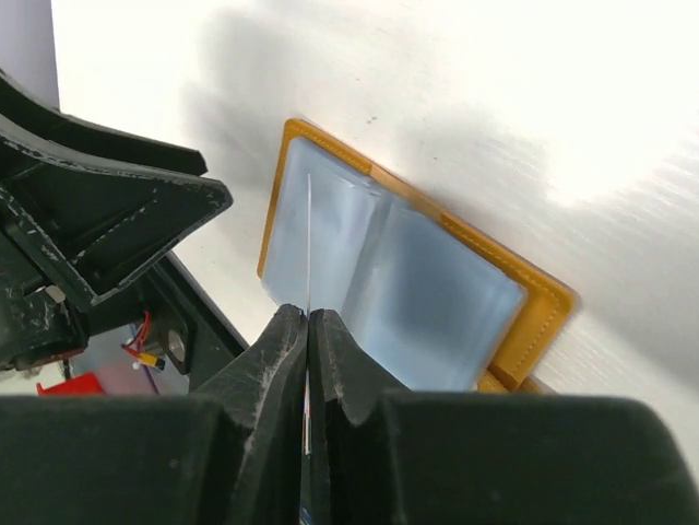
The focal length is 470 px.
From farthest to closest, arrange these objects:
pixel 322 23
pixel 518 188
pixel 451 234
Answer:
pixel 322 23
pixel 451 234
pixel 518 188

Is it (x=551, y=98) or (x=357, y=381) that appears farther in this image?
(x=551, y=98)

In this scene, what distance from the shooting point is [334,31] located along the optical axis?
21.2 cm

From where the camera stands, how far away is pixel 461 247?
7.30 inches

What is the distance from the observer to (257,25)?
0.812 ft

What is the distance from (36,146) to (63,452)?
0.186 meters

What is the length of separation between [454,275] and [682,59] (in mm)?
96

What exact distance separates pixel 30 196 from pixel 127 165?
4.1cm

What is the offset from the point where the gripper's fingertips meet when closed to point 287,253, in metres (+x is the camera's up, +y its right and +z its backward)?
(0.023, -0.022, -0.119)

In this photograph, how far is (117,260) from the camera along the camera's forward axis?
0.695 ft

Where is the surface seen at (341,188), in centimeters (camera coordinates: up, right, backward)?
(3.5, -0.4, -22.1)

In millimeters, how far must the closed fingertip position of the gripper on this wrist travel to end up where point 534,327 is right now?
87

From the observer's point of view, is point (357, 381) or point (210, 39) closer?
point (357, 381)

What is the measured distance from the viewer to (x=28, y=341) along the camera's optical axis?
1.148ft

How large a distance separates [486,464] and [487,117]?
0.162 metres

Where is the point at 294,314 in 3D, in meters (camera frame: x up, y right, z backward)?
(-0.015, -0.016, -0.135)

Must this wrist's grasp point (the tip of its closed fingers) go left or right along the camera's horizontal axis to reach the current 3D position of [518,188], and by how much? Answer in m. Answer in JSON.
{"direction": "right", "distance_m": 0.073}

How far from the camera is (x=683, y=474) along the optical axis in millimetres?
32

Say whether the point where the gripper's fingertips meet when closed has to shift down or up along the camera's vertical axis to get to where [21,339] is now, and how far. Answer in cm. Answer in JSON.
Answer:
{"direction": "down", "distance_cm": 4.3}

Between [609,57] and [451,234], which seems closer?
[609,57]

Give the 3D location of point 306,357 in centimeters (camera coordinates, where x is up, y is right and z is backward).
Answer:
(-2.4, -1.1, -11.8)

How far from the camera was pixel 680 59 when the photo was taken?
13.3 cm

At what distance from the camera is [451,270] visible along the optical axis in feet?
0.623

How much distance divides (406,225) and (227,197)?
0.093 meters

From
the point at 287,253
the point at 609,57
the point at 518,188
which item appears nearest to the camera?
the point at 609,57

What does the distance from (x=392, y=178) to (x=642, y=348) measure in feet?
0.368

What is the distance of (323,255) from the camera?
242 mm
